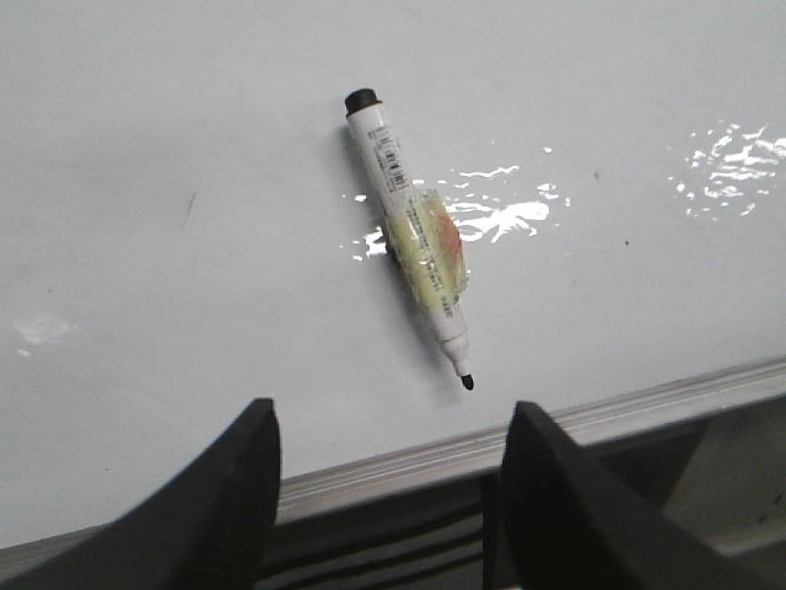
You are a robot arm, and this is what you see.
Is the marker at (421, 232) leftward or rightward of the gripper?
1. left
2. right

2

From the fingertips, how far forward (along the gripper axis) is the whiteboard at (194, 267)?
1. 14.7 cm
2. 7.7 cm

1

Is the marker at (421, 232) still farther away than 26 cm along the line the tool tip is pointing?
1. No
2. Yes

1

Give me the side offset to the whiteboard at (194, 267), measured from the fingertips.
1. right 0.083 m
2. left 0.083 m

2

